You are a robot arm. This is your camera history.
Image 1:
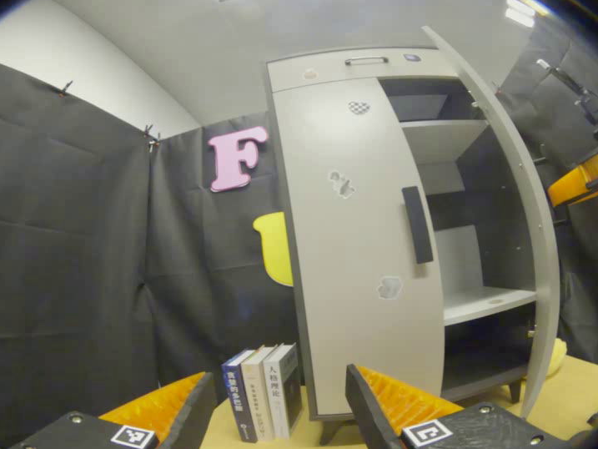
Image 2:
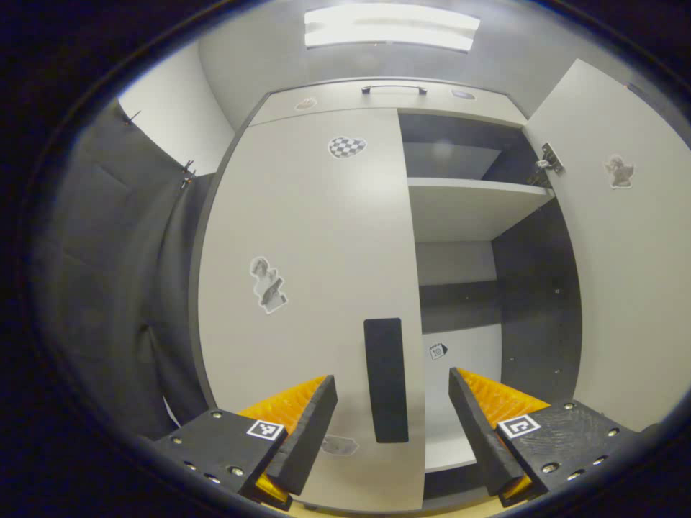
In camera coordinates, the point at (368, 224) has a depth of 0.231 metres.
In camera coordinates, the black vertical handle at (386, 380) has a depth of 0.156 metres.
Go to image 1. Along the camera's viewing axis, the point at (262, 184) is 1.158 metres out.
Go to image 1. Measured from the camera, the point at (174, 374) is 0.956 metres away.
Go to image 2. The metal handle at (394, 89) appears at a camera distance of 0.315 metres.
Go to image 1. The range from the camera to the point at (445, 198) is 0.725 metres.
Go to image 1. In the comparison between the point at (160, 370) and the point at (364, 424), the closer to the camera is the point at (364, 424).
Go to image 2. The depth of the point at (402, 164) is 0.249 metres.
